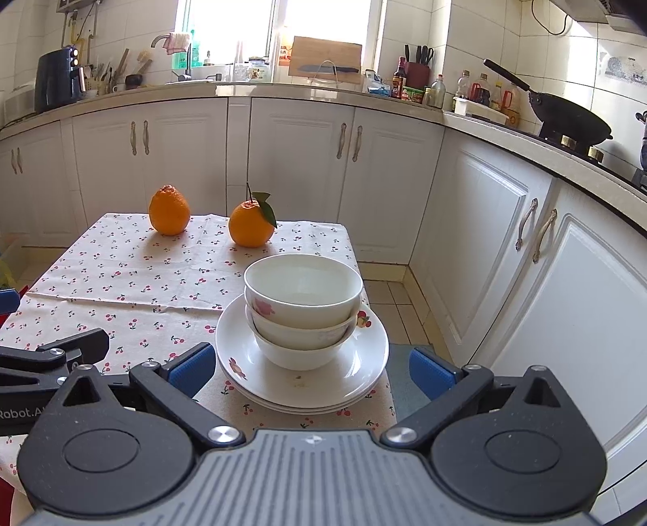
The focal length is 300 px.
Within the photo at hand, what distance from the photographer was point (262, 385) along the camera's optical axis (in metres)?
0.28

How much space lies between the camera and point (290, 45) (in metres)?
1.19

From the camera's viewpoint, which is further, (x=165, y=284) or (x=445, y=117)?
(x=445, y=117)

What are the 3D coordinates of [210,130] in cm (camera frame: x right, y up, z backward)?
(-39.6, 56.4, -100.9)

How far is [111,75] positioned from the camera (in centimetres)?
109.3

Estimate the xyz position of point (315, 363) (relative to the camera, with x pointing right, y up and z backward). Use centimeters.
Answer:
(0.2, -8.1, -27.9)

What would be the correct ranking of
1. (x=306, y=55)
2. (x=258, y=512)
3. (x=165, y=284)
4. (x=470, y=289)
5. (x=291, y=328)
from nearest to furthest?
1. (x=258, y=512)
2. (x=291, y=328)
3. (x=165, y=284)
4. (x=470, y=289)
5. (x=306, y=55)

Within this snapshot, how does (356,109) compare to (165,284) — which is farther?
(356,109)

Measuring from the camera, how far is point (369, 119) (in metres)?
1.01

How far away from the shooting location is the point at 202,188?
3.763ft

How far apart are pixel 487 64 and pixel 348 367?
3.016 ft

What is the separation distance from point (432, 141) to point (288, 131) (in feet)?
1.89

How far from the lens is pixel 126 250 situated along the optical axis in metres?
0.48

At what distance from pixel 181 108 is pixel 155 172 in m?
0.29

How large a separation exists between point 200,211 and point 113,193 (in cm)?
44.3

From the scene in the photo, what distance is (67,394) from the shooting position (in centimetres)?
5.6

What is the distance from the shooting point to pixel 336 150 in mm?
1090

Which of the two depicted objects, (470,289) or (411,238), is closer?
(470,289)

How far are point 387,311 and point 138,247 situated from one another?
1.05 metres

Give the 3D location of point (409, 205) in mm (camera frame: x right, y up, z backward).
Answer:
(411, 313, -1236)

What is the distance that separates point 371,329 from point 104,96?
51.09 inches

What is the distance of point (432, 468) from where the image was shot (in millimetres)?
42

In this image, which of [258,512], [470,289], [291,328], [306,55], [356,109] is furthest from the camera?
[306,55]
